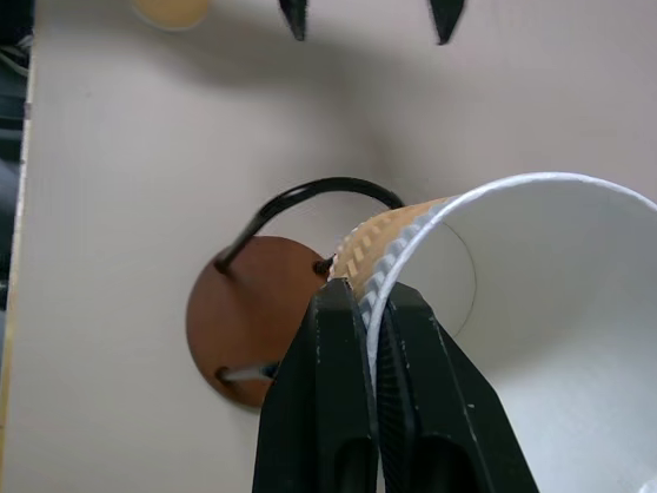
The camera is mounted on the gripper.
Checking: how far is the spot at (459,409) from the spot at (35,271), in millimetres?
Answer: 263
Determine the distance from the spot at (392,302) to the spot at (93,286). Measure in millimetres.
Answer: 234
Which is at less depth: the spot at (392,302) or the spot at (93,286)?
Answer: spot at (392,302)
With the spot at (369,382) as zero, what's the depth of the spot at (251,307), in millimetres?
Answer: 219
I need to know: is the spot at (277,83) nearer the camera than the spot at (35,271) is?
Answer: no
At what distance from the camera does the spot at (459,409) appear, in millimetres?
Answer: 63
